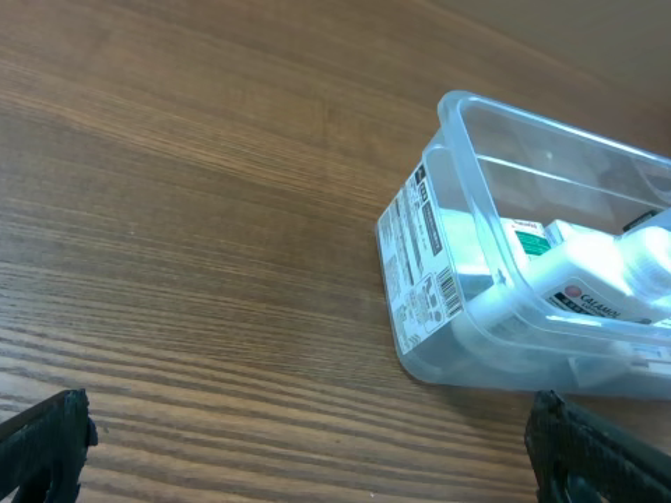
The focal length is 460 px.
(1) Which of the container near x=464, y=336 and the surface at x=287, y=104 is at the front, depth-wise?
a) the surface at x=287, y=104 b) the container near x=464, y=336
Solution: b
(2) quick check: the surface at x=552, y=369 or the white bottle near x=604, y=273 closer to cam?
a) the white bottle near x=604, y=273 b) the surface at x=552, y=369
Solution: a
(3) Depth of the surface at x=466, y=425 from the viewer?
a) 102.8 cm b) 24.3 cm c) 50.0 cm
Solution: b
